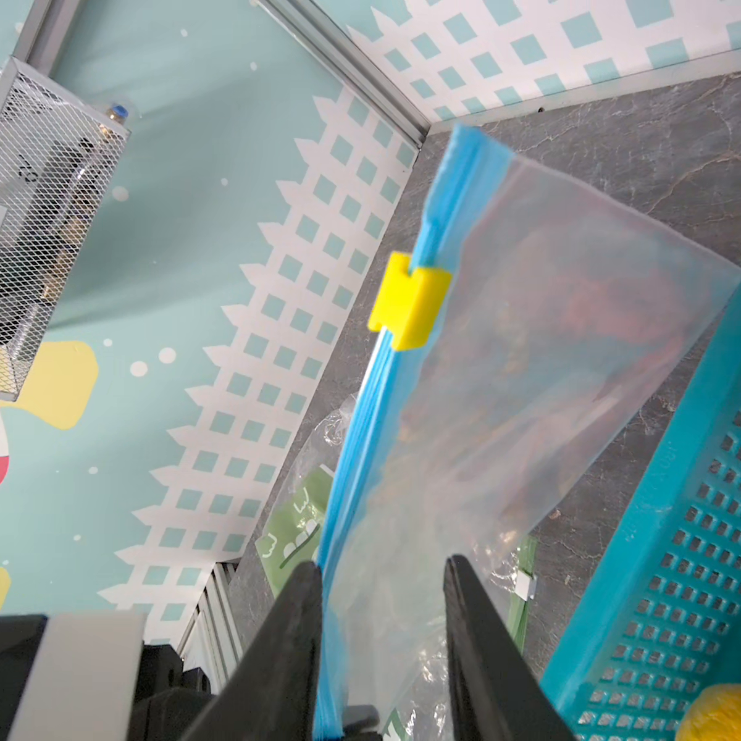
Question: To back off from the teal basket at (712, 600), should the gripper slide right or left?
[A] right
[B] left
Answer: [B] left

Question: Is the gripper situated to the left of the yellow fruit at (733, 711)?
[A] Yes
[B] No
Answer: [A] Yes

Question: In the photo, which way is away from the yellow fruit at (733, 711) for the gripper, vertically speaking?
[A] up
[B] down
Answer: [A] up

